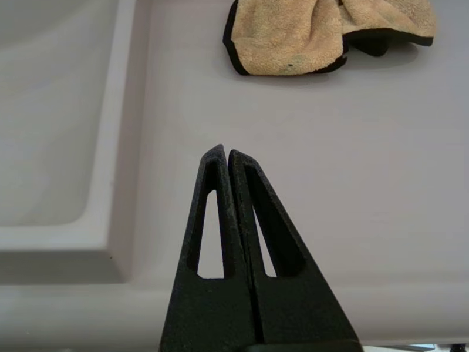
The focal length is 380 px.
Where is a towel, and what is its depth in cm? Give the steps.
Position in the image: (324, 19)
Endpoints: (225, 25), (431, 7)
Size in the image = sqrt((431 - 225)**2 + (25 - 7)**2) = 207 px
True size ~ 18.1 cm
Depth = focal length * true size / size in the image = 380 * 18.1 / 207 = 33.2 cm
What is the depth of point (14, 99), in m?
0.384
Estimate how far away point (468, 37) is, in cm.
35.5
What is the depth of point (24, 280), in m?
0.227
